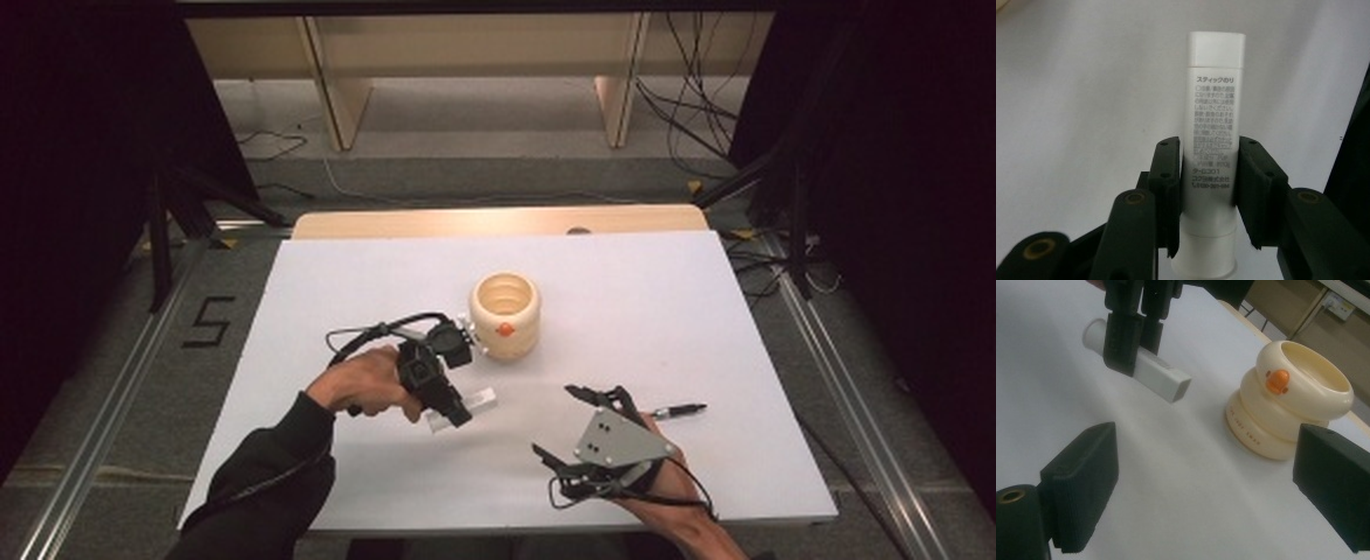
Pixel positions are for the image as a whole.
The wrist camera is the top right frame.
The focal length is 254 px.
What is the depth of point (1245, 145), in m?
0.085
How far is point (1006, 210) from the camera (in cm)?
14.6
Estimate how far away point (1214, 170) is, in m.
0.081
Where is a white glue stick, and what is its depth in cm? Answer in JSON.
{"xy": [1212, 145], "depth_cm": 7.9}
